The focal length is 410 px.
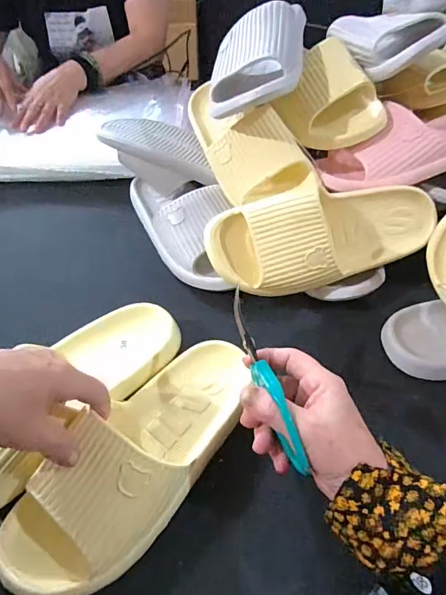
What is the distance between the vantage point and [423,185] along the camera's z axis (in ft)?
1.595

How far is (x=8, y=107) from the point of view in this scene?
787 mm

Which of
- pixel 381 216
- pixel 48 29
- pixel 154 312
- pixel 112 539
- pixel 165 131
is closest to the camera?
pixel 112 539

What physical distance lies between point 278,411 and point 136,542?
0.145 meters

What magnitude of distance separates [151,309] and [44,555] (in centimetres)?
22.4

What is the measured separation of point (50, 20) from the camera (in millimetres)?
939

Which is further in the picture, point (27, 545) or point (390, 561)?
point (27, 545)

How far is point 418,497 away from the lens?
0.257 m

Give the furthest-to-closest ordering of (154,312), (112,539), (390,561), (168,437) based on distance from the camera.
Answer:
(154,312), (168,437), (112,539), (390,561)

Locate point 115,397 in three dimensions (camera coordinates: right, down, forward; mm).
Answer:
(-98, 91, 370)

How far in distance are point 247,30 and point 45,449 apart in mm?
481

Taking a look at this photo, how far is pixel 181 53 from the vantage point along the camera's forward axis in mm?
1055

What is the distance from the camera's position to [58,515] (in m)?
0.296

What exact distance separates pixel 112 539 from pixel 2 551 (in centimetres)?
9.2

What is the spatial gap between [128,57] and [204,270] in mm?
680

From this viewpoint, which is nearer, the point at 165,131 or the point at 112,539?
the point at 112,539

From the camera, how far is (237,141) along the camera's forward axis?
476 millimetres

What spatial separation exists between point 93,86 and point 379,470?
911mm

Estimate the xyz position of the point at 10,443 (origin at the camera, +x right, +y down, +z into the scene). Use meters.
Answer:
(-0.135, 0.093, 0.258)

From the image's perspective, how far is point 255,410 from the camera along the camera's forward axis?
297 millimetres

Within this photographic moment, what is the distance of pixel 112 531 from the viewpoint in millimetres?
293

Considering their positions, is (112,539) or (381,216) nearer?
(112,539)

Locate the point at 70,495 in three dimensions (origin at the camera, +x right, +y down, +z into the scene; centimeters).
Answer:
(-11.3, 14.6, 30.1)
